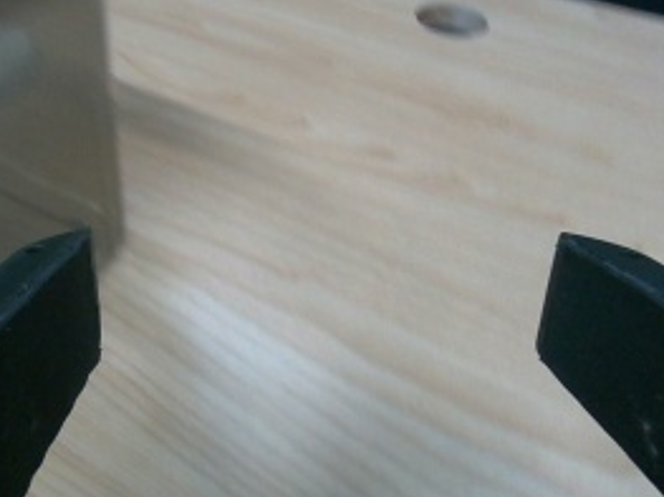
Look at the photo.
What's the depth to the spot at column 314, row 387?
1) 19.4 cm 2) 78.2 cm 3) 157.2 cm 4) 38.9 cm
1
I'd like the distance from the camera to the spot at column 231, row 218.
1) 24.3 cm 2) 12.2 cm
1
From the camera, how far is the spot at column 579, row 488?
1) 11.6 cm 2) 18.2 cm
2
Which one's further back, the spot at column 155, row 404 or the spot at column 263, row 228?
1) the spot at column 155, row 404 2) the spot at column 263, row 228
2
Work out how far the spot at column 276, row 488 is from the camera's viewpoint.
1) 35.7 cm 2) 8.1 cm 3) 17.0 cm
3
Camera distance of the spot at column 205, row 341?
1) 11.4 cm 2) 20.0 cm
2
